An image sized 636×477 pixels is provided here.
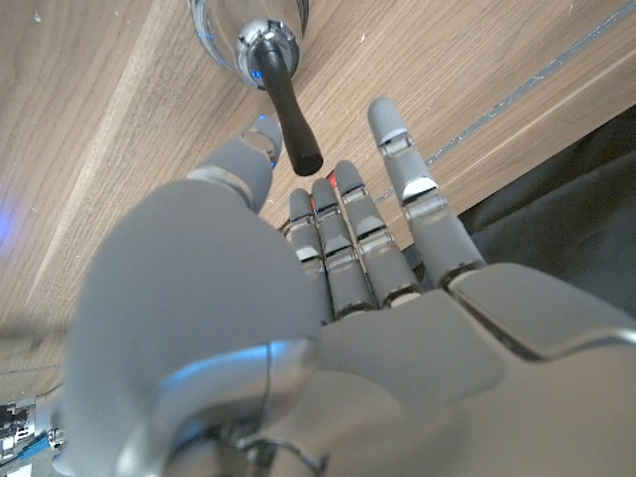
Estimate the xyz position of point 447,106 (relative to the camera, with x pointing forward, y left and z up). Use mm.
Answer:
(338, -145, 136)

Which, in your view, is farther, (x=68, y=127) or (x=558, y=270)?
(x=558, y=270)

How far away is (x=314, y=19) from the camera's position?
0.21m

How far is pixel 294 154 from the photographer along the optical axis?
0.14 m

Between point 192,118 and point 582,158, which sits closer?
point 192,118

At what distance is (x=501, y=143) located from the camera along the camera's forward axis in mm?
451

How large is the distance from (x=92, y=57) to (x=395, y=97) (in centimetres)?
25.1

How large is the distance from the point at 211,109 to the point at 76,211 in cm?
16.9

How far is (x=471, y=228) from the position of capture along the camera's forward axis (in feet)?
2.05

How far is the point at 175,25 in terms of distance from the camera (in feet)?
0.62

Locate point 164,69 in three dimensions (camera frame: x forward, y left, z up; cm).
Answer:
(20.8, 10.7, 10.8)

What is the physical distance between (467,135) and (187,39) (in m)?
0.35

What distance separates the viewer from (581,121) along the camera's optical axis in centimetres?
47.3

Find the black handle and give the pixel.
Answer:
[288, 109]

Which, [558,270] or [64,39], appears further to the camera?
[558,270]

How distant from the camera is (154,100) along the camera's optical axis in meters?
0.22

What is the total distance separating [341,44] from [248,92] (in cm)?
8.2

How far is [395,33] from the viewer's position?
24.5cm
